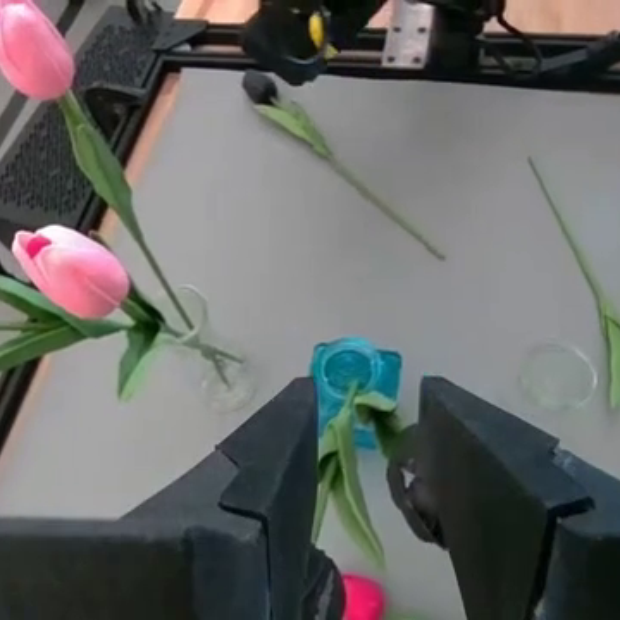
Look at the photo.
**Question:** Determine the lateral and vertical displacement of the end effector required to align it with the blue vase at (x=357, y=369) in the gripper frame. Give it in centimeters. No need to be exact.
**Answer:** Shift 2 cm to the right and 11 cm down.

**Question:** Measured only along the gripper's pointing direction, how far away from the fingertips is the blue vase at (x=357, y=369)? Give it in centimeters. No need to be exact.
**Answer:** 25 cm more.

